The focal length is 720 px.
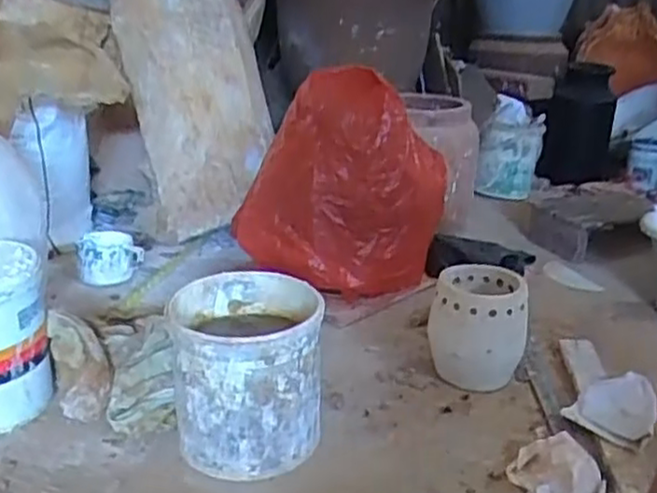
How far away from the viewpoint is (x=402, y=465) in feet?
2.763

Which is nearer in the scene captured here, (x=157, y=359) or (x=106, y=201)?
(x=157, y=359)

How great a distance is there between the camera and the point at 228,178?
144.4 cm

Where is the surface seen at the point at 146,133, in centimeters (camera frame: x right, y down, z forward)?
(-38.5, -23.7, 154.1)

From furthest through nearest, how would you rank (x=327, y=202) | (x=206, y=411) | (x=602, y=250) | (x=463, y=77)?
(x=463, y=77) → (x=602, y=250) → (x=327, y=202) → (x=206, y=411)

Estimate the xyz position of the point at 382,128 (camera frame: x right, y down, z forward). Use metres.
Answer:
(0.084, -0.184, 1.125)

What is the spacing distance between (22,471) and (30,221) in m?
0.379

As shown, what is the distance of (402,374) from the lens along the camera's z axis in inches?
39.63

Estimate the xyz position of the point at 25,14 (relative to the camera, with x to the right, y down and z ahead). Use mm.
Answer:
(-758, -581, 1839)

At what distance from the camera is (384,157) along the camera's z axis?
1106 mm

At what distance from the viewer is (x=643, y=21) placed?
213.6 centimetres

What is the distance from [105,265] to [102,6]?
31.90 inches

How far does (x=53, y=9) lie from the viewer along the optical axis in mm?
1833

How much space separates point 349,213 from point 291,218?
0.091 metres

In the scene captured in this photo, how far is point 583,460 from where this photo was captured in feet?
2.648

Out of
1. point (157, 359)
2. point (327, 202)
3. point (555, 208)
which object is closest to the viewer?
point (157, 359)

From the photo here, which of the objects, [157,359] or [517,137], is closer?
[157,359]

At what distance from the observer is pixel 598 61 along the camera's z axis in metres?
1.973

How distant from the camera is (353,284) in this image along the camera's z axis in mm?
1162

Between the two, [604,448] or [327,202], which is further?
[327,202]

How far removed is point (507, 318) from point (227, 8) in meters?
1.031

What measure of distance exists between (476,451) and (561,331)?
0.362 meters

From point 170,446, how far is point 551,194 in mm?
1205
